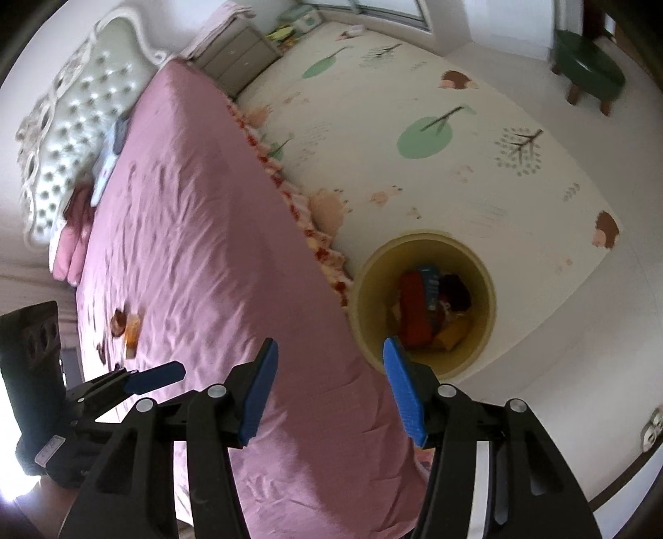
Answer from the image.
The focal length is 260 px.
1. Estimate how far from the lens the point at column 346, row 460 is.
The distance between the lens and the point at column 346, row 460 is 24.8 cm.
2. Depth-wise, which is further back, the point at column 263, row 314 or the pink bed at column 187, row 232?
Checking the point at column 263, row 314 against the pink bed at column 187, row 232, the farther from the camera turns out to be the pink bed at column 187, row 232.
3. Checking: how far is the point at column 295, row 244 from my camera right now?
The point at column 295, row 244 is at a depth of 49.2 cm.
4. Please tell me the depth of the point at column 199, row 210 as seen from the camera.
The camera sees the point at column 199, row 210 at a depth of 38.0 cm.
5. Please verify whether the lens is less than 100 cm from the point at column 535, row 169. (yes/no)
Yes
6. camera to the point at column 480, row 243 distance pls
The point at column 480, row 243 appears at a camera distance of 62.2 cm.
